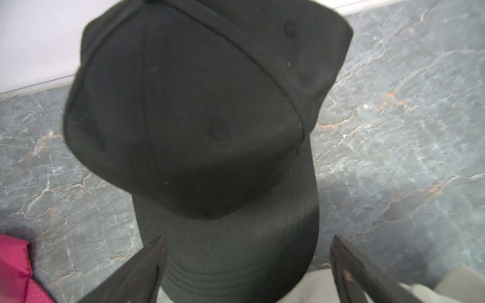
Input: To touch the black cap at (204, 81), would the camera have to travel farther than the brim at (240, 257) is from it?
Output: no
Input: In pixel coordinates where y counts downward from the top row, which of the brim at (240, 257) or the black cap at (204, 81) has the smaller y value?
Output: the black cap
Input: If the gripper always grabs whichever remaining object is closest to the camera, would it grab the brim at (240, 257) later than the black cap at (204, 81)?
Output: yes
